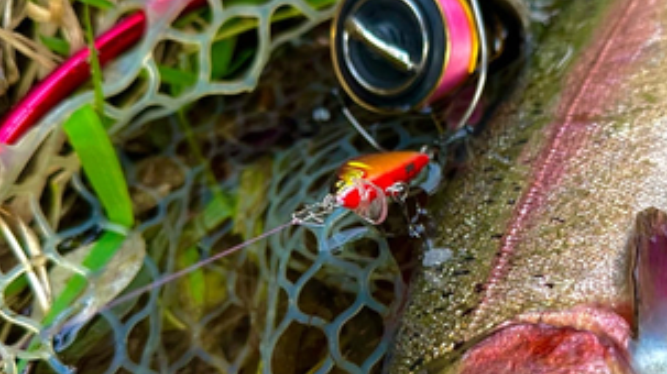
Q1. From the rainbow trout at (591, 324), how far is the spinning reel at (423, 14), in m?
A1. 0.136 m

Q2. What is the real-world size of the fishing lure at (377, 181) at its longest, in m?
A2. 0.036 m

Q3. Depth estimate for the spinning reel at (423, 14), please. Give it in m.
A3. 0.403 m

